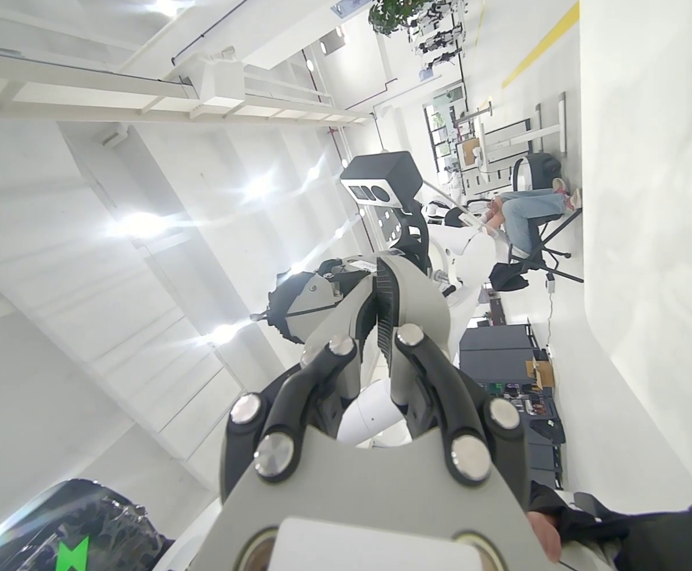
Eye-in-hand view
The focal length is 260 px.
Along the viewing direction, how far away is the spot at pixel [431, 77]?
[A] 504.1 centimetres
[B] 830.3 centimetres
A
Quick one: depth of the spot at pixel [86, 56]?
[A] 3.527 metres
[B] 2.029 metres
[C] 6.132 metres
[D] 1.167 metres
A
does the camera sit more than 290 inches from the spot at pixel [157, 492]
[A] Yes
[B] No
B
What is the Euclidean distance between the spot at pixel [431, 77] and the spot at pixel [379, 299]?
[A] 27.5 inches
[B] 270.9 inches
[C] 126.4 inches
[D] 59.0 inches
B
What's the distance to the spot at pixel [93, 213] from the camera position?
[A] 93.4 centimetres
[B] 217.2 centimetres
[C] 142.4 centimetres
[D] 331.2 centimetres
D
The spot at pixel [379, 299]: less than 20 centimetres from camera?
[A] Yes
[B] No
A
